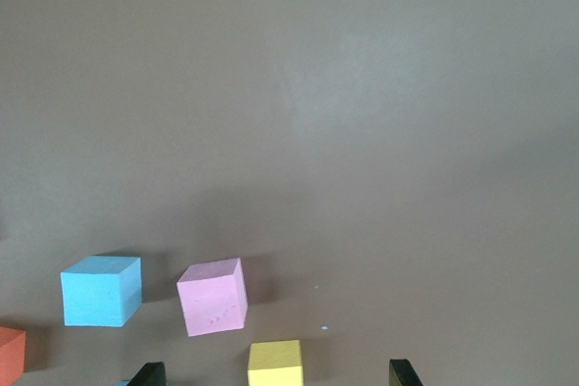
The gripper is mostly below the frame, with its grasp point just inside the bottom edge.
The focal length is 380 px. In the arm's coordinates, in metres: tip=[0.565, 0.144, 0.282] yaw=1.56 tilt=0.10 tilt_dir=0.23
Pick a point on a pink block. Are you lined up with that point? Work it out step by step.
Pink block: pixel (213, 292)
Going straight down, the gripper lands at: (285, 229)
Gap right in the picture ≈ -0.076 m
Gap up in the picture ≈ -0.053 m
Picture right, in the arm's axes = (cos(yaw), sin(yaw)) = (cos(1.56), sin(1.56)) = (0.011, 1.000)
Picture up, in the arm's axes = (-sin(yaw), cos(yaw)) = (-1.000, 0.011)
Move = gap right · picture right + gap up · picture up = -0.076 · (0.011, 1.000) + (-0.053) · (-1.000, 0.011) = (0.052, -0.077) m
Goal = tip + move = (0.565, 0.144) + (0.052, -0.077) = (0.617, 0.067) m
Length of the move = √(0.052² + (-0.077)²) = 0.093 m
Lined up (within 0.02 m)? 0.093 ≥ 0.02, so no
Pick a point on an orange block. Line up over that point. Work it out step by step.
Orange block: pixel (5, 341)
Going straight down, the gripper lands at: (285, 229)
Gap right in the picture ≈ -0.319 m
Gap up in the picture ≈ -0.115 m
Picture right, in the arm's axes = (cos(yaw), sin(yaw)) = (cos(1.56), sin(1.56)) = (0.011, 1.000)
Picture up, in the arm's axes = (-sin(yaw), cos(yaw)) = (-1.000, 0.011)
Move = gap right · picture right + gap up · picture up = -0.319 · (0.011, 1.000) + (-0.115) · (-1.000, 0.011) = (0.111, -0.320) m
Goal = tip + move = (0.565, 0.144) + (0.111, -0.320) = (0.676, -0.176) m
Length of the move = √(0.111² + (-0.320)²) = 0.339 m
Lined up before moving (within 0.02 m)? 0.339 ≥ 0.02, so no
